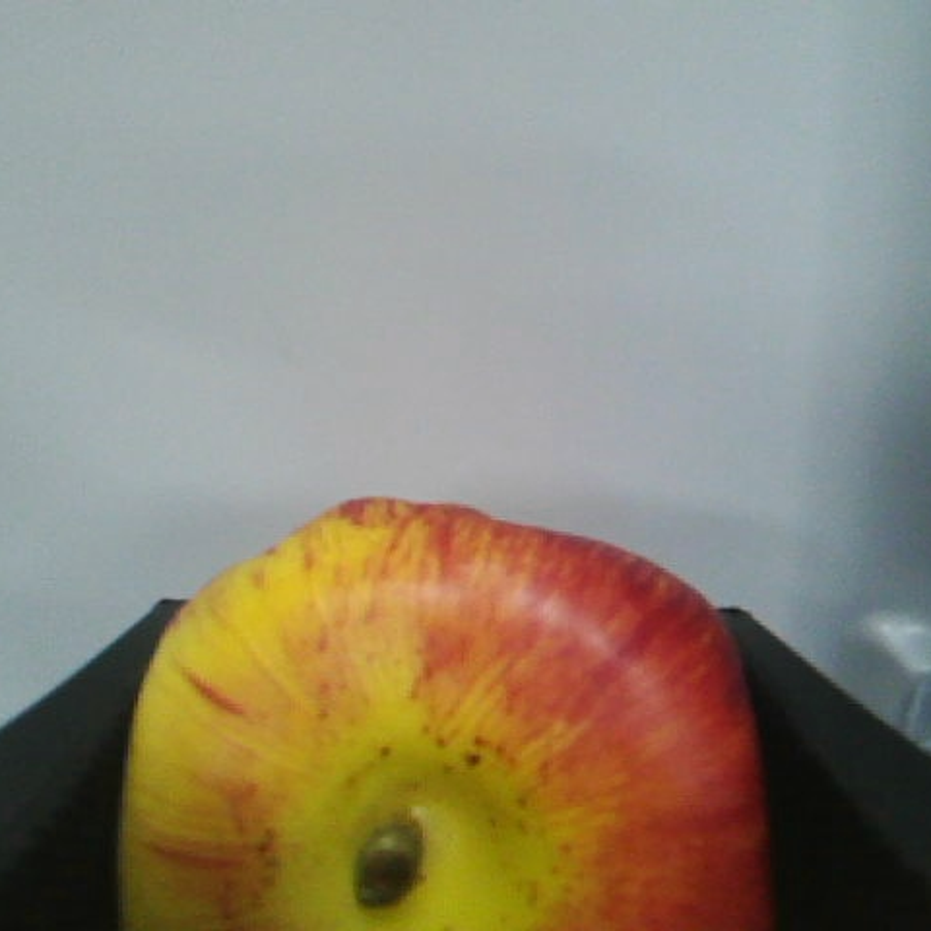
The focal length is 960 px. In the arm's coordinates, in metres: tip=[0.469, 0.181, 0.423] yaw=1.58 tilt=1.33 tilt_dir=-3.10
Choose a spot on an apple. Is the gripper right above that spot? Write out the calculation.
Apple: at (460, 642)
Spot straight below the gripper: (458, 677)
Offset right in the picture ≈ 0.003 m
Offset up in the picture ≈ -0.019 m (measured parallel to the ground, though from here the point appears above the landing spot)
Picture right, in the arm's axes = (cos(yaw), sin(yaw)) = (cos(1.58), sin(1.58)) = (-0.009, 1.000)
Picture up, in the arm's axes = (-sin(yaw), cos(yaw)) = (-1.000, -0.009)
Move = offset right * picture right + offset up * picture up = 0.003 * (-0.009, 1.000) + (-0.019) * (-1.000, -0.009) = (0.019, 0.003) m
Goal = tip + move = (0.469, 0.181) + (0.019, 0.003) = (0.488, 0.184) m
Distance to move = sqrt(0.019^2 + 0.003^2) = 0.019 m
Lined up (within 0.02 m)? 0.019 < 0.02, so yes
